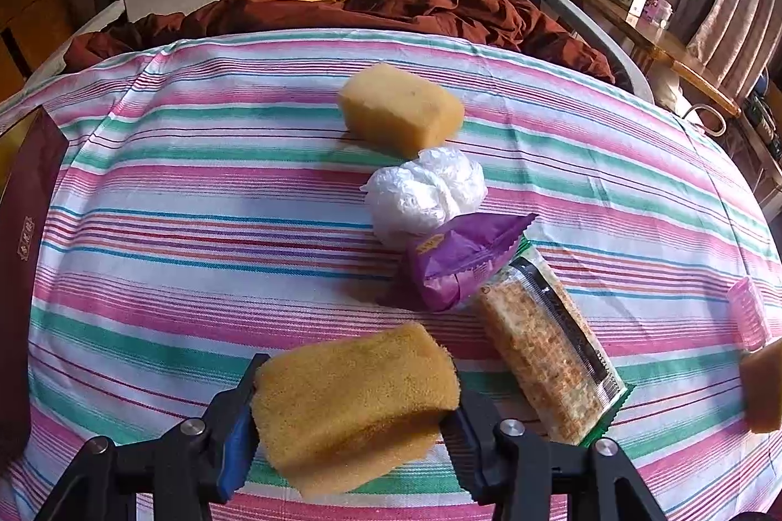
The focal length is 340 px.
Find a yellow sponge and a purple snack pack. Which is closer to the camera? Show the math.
Yellow sponge: at (356, 405), depth ≈ 9.1 cm
Purple snack pack: at (461, 261), depth ≈ 12.1 cm
Depths: 9.1 < 12.1
Closer: yellow sponge
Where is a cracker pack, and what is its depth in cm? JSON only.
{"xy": [552, 349], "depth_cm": 13.4}
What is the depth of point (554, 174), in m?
0.21
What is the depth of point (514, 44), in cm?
40.5
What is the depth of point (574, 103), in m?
0.26
